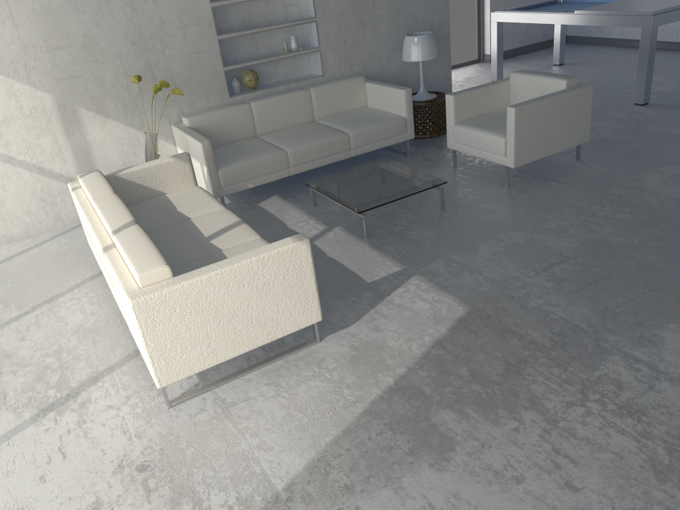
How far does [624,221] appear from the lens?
365 centimetres

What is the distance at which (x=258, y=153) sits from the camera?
4.58 metres

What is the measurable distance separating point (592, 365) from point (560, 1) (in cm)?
630

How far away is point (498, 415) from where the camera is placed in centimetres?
233

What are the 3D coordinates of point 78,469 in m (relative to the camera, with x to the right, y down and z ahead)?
(-1.04, 0.86, 2.34)

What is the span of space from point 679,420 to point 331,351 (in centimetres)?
146

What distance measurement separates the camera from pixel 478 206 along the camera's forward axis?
4.10 meters

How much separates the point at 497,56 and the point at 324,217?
4.12 meters

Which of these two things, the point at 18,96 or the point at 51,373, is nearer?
the point at 51,373

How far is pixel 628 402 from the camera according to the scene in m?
2.30

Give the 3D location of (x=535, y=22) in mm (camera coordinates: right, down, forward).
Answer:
(2154, -2564, 6488)

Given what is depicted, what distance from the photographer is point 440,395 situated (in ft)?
8.10

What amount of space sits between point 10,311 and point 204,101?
2316 mm

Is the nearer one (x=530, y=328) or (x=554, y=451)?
(x=554, y=451)

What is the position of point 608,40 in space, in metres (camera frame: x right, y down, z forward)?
(3.85, -3.08, 8.44)

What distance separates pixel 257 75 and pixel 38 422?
3535mm

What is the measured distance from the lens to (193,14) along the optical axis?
4.70 meters

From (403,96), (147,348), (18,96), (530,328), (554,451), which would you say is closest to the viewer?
(554,451)

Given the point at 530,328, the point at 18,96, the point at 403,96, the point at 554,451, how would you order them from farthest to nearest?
the point at 403,96 > the point at 18,96 > the point at 530,328 > the point at 554,451

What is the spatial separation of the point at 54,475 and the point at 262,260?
3.87 feet

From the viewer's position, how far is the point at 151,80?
15.5ft

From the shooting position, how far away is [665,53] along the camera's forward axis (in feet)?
25.0
